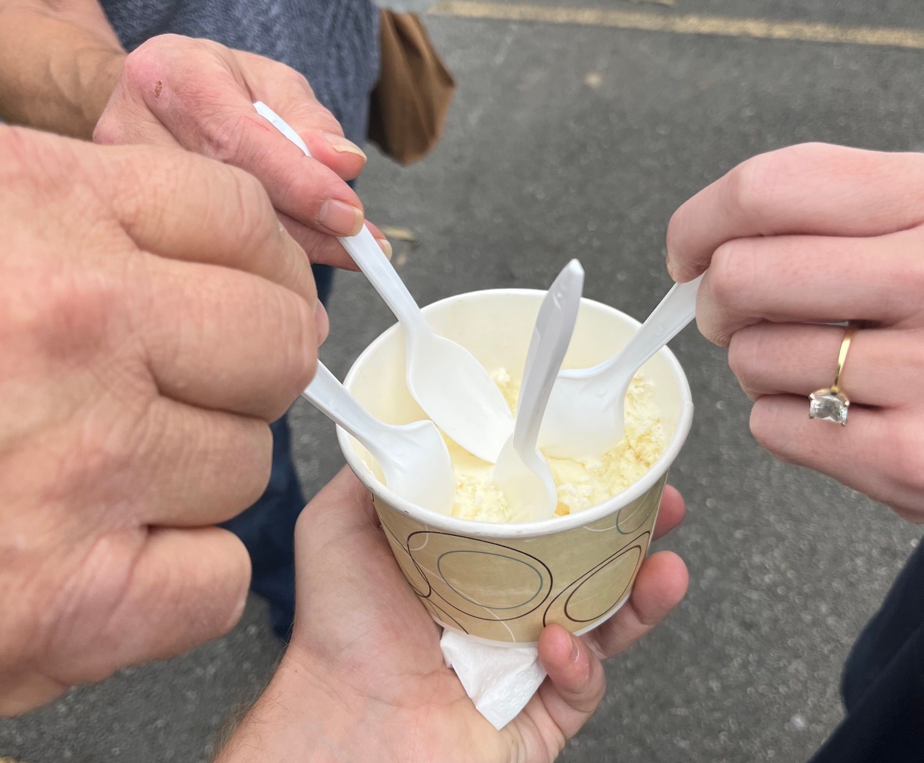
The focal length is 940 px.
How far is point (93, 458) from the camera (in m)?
0.161
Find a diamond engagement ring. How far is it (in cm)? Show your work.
Location: (832, 393)
Opposite edges: (825, 420), (851, 325)
Size in pixels = √((851 − 825)² + (420 − 325)²) = 98 px
True size ≈ 2.2 cm
Distance from the camera = focal length × true size / size in pixels = 940 × 2.2 / 98 = 21.1 cm
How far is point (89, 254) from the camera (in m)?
0.163
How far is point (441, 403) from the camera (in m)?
0.284
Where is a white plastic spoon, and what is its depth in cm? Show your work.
Location: (428, 350)
Opposite edges: (264, 104), (497, 453)
Size in pixels = √((497 − 264)² + (453 − 104)²) = 420 px
True size ≈ 12.7 cm
Distance from the camera = focal length × true size / size in pixels = 940 × 12.7 / 420 = 28.4 cm
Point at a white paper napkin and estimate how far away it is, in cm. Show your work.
Location: (493, 675)
Opposite edges: (440, 639), (529, 698)
Size in pixels = √((529 − 440)² + (698 − 639)²) = 107 px
True size ≈ 3.2 cm
Distance from the camera = focal length × true size / size in pixels = 940 × 3.2 / 107 = 28.1 cm
